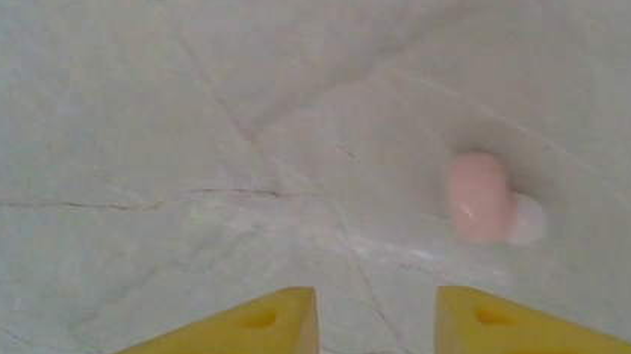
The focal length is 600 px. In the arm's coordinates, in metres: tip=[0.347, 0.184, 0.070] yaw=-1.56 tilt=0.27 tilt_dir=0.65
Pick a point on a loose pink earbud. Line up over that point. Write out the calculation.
Loose pink earbud: pixel (481, 197)
Where the gripper would land: (411, 179)
Offset right in the picture ≈ 0.018 m
Offset up in the picture ≈ -0.004 m
Picture right, in the arm's axes = (cos(yaw), sin(yaw)) = (cos(-1.56), sin(-1.56)) = (0.011, -1.000)
Picture up, in the arm's axes = (-sin(yaw), cos(yaw)) = (1.000, 0.011)
Move = offset right * picture right + offset up * picture up = 0.018 * (0.011, -1.000) + (-0.004) * (1.000, 0.011) = (-0.004, -0.018) m
Target = tip + move = (0.347, 0.184) + (-0.004, -0.018) = (0.343, 0.166) m
Distance to move = sqrt((-0.004)^2 + (-0.018)^2) = 0.018 m
Already lined up (within 0.02 m)? 0.018 < 0.02, so yes
